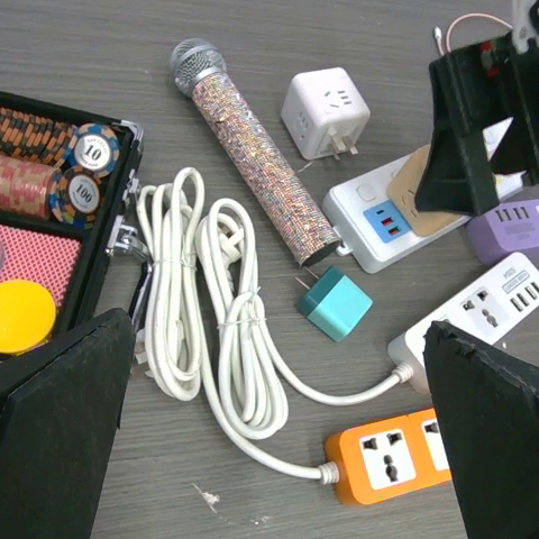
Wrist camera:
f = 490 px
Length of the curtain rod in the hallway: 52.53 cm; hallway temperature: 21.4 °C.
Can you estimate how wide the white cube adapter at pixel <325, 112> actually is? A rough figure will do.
8 cm
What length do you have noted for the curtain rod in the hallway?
52.53 cm
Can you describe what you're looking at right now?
I see a grey wood-look surface with a sparkly microphone, several power strips, bundled white cables, plug adapters and an open case of poker chips.
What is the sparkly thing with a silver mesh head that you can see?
It is a microphone.
